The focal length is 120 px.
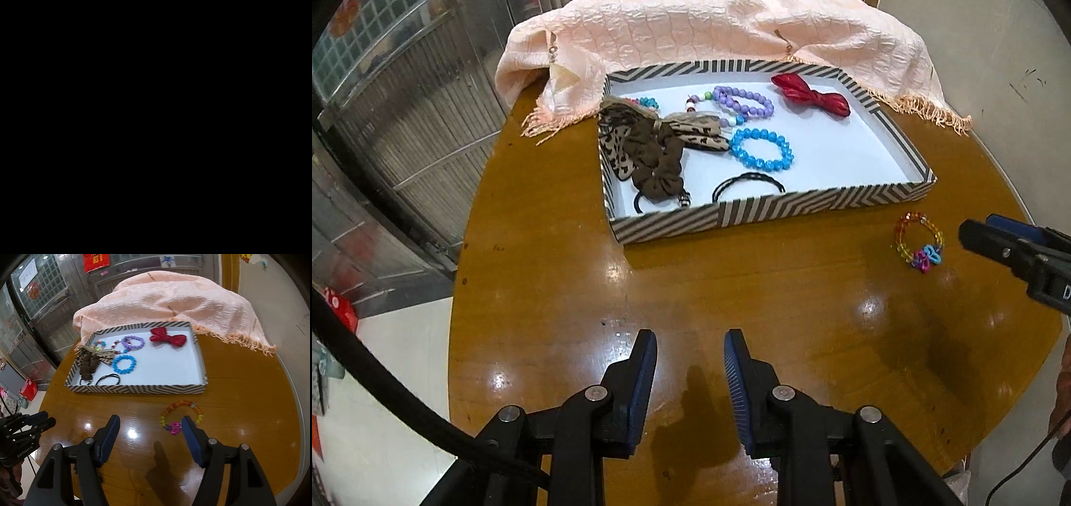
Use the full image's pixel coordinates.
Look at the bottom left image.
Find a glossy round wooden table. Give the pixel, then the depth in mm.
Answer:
(242, 389), 207 mm

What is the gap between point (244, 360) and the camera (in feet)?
0.811

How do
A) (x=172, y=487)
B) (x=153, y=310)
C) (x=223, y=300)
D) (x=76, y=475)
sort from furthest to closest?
1. (x=153, y=310)
2. (x=223, y=300)
3. (x=76, y=475)
4. (x=172, y=487)

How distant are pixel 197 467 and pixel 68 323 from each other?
114.6 cm

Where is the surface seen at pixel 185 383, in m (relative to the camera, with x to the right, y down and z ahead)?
(0.074, -0.007, 0.241)

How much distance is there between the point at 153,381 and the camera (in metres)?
0.256

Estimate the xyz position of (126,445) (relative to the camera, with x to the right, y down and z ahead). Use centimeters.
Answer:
(-4.2, 10.6, 19.4)

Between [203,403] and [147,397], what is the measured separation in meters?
0.112

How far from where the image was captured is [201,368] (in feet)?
0.743

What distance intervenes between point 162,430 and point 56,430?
0.277m

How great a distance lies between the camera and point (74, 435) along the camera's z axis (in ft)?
0.711

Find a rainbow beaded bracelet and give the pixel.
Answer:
[181,415]

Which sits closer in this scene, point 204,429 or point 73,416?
point 204,429

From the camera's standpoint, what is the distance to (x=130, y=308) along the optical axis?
1.149 ft

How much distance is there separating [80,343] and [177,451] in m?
0.501

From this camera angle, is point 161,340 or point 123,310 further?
point 123,310

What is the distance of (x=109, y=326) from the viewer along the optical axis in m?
0.419

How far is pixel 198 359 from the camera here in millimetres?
248

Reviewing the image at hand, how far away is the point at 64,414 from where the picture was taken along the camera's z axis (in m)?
0.250
